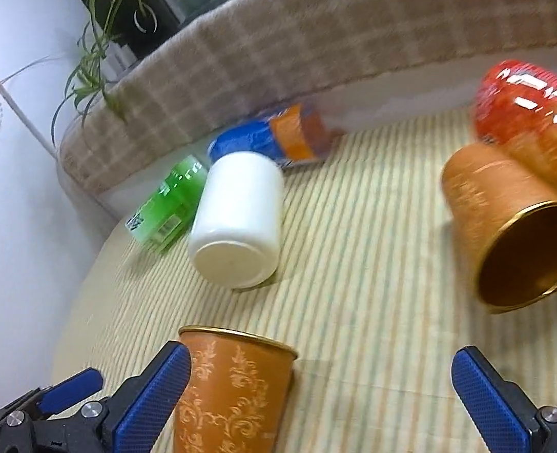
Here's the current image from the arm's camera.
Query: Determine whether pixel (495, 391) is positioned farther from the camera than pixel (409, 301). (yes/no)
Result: No.
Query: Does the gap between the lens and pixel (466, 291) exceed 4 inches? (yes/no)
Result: Yes.
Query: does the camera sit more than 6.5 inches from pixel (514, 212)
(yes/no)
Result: No.
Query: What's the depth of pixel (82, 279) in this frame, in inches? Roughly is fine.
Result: 20
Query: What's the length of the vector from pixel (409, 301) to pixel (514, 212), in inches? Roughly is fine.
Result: 4
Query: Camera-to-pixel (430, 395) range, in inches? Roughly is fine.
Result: 5
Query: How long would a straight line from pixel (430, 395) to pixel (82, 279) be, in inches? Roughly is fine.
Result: 24
